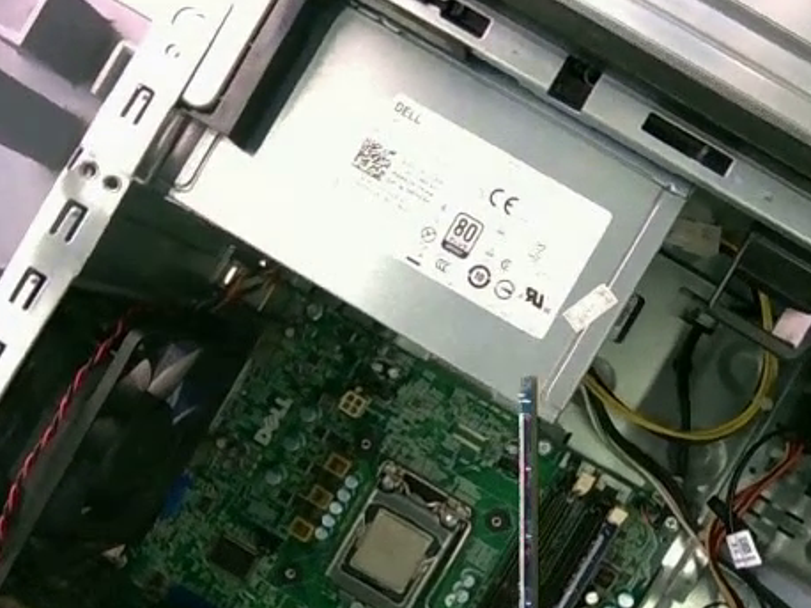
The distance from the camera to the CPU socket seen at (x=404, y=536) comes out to 13 inches.
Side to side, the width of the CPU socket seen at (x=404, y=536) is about 2 inches.
